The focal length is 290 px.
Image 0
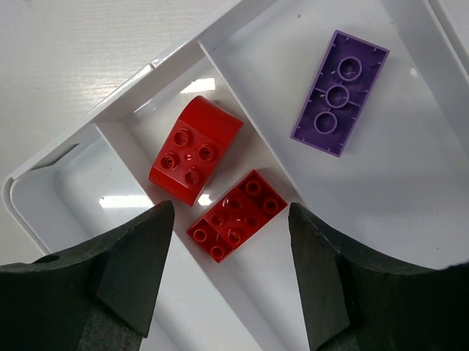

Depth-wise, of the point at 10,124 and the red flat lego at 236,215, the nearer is the red flat lego at 236,215.
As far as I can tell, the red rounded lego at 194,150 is 6.3 in from the camera.
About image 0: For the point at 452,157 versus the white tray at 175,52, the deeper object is the point at 452,157.
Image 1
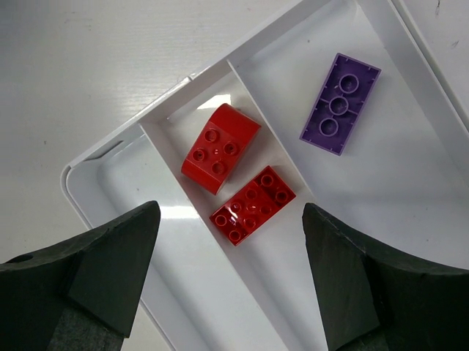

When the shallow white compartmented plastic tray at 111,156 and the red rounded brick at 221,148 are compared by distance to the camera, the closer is the red rounded brick.
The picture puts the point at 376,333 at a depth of 2.8 in.
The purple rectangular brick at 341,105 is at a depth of 7.9 in.
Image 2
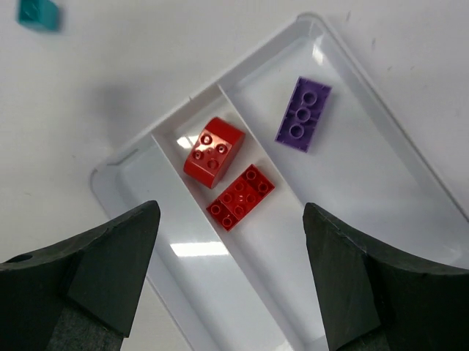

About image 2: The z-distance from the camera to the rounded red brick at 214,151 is 10.2 in.
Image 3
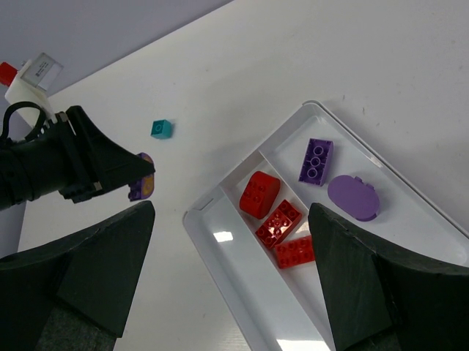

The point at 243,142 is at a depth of 18.7 in.
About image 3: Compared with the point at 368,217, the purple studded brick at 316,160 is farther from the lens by 2.6 in.
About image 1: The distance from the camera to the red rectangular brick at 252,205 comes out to 8.6 in.
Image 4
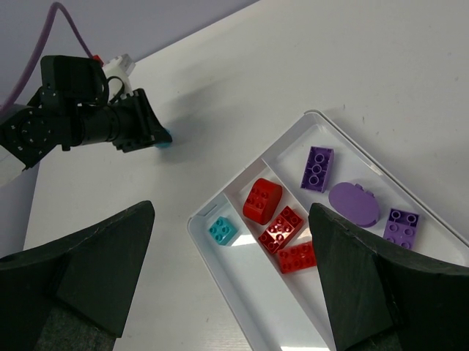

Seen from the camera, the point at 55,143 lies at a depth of 14.1 in.
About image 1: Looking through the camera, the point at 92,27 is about 9.5 in away.
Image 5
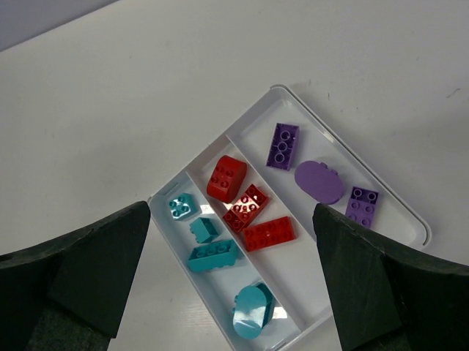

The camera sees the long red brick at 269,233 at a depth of 14.7 in.
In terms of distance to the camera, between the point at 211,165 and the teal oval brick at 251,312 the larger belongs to the point at 211,165.
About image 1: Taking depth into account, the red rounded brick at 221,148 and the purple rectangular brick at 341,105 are 3.5 in apart.
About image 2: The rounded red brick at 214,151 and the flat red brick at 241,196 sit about 2.0 in from each other.
